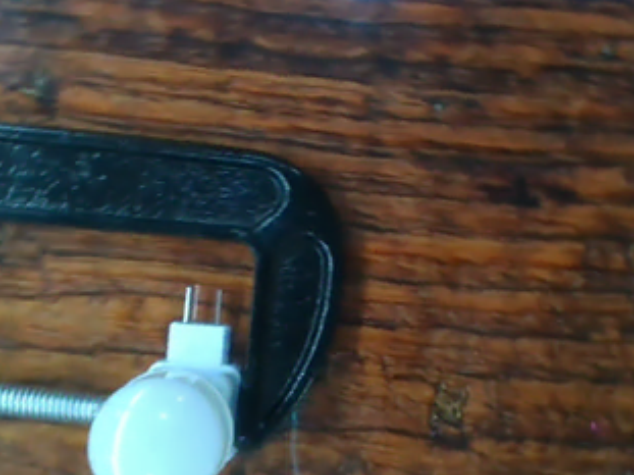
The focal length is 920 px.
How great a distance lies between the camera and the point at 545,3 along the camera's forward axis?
1.457ft

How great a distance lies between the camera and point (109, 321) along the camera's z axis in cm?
44.7

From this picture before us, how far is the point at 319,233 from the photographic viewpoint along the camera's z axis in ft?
1.411

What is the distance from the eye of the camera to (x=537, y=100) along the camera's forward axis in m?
0.442

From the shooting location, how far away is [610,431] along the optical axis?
0.436 m

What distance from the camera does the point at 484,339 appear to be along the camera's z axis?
0.440 meters

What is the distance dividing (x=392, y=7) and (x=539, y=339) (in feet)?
0.575

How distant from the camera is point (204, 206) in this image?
0.433 m

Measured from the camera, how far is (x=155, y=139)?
43.6cm

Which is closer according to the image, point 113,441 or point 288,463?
point 113,441

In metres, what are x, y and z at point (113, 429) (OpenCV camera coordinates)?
(-0.074, 0.070, 0.340)

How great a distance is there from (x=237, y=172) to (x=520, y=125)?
13.8 cm

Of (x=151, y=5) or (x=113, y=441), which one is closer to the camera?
(x=113, y=441)

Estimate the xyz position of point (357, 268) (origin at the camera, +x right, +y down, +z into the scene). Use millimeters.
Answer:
(20, 15, 443)

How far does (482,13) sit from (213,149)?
0.145m

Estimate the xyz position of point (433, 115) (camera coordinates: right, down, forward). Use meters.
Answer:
(0.056, -0.059, 0.443)

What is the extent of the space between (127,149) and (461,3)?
17.4 centimetres

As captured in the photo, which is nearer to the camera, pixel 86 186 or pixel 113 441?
pixel 113 441

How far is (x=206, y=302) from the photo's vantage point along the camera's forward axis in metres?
0.445

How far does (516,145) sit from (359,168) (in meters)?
0.077

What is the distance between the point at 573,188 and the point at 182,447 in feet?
0.740
